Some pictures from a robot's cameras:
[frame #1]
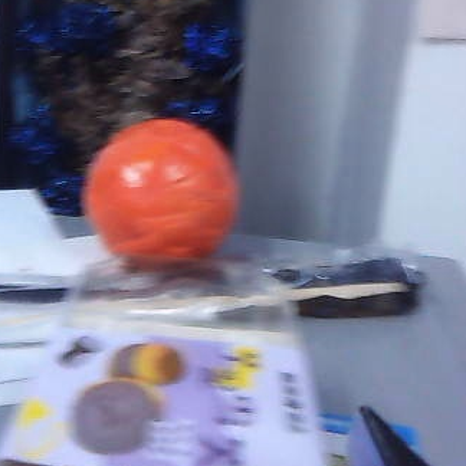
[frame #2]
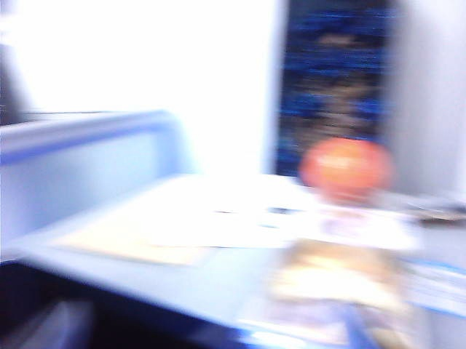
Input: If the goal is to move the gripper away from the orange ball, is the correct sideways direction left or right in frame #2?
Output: left
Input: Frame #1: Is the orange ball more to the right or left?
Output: left
